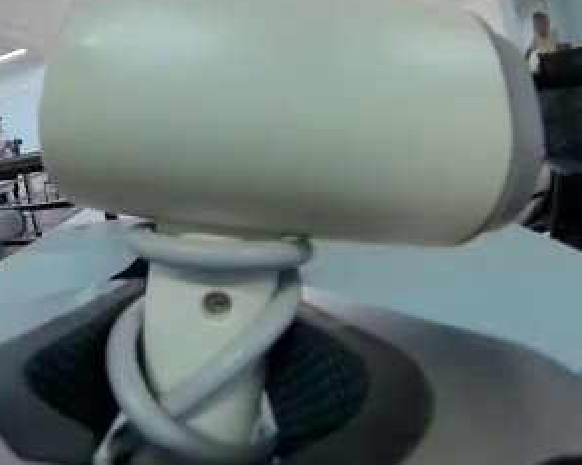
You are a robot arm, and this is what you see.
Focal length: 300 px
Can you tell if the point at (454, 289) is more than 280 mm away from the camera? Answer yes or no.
Yes

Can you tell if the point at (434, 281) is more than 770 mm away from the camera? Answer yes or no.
No

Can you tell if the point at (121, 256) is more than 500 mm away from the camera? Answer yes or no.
Yes

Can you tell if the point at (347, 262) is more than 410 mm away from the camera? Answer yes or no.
Yes

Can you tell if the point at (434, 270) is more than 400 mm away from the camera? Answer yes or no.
Yes

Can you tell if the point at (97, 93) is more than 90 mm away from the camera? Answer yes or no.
No

